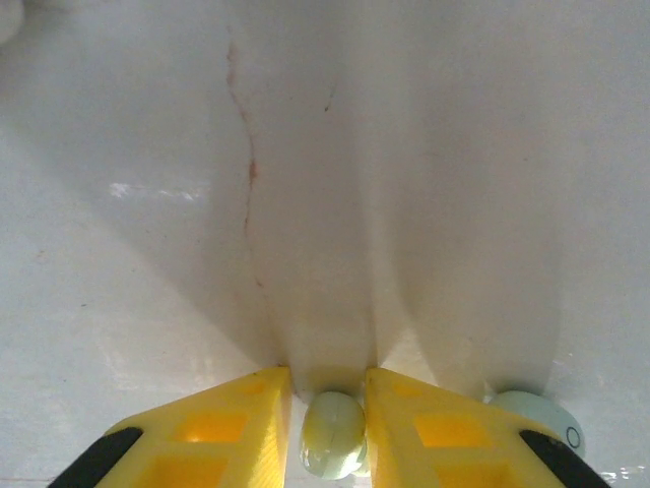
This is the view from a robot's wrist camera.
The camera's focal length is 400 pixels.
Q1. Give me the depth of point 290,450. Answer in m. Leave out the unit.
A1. 0.110

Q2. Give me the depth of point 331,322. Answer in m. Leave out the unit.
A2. 0.080

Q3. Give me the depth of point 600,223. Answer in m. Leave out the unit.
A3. 0.064

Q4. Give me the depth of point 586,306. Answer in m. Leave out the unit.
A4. 0.074

